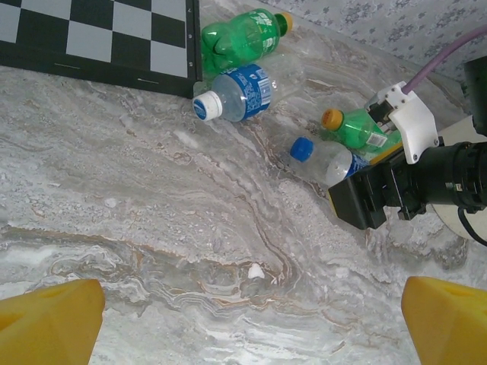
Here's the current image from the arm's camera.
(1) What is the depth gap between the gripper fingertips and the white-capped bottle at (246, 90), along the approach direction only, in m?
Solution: 0.287 m
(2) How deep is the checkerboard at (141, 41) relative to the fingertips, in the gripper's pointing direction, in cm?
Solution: 29.2 cm
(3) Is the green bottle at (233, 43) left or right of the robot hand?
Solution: left
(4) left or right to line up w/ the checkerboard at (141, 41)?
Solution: left
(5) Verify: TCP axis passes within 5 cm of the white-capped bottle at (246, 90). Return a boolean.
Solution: true
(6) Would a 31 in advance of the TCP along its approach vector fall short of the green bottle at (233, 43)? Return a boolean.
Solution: false
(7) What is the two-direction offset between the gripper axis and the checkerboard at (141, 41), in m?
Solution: 0.122 m to the left; 0.072 m up
